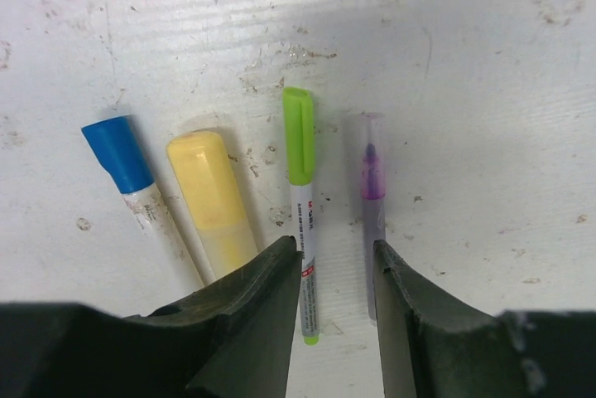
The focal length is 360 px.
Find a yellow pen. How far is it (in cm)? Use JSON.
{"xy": [195, 149], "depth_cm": 14.7}
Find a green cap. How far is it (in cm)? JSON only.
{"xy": [298, 111], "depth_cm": 15.1}
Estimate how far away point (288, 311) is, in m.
0.12
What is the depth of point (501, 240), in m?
0.20
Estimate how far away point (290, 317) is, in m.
0.13
